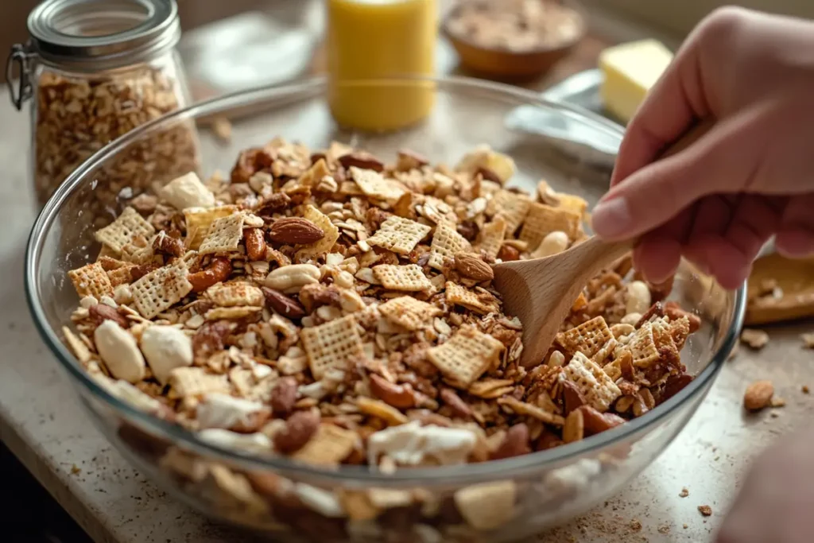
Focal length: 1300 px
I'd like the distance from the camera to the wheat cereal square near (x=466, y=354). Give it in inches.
about 19.0 in
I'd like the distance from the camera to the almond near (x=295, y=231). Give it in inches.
about 20.4 in
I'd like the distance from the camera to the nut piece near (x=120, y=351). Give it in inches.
about 18.6 in
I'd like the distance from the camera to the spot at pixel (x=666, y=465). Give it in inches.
about 20.6 in
